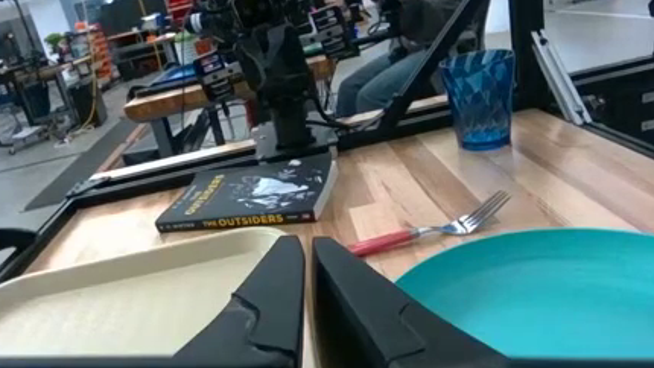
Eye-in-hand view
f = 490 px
**Which sits closer to the camera, the spot at pixel column 67, row 207 or the table at column 604, row 187, in this frame?**
table at column 604, row 187

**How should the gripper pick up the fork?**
Grip it by the handle.

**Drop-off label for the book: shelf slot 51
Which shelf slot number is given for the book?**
The book goes in shelf slot 51.

**Find the distance between the spot at pixel column 145, row 116 and the table at column 604, row 187. Give it in mm. Leave out the unit.**
1550

**For my depth test, please say which of the spot at pixel column 327, row 312 and the spot at pixel column 60, row 333 is the farther object.**
spot at pixel column 60, row 333

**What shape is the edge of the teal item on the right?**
Its edge is curved and rounded.

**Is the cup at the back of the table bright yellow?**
No, the cup is blue.

**Quick one: how much further out is the spot at pixel column 145, row 116 than the spot at pixel column 47, row 224 (mm)? Leave out the unit.**
1054

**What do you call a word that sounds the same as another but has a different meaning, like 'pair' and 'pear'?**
It is called a homophone.

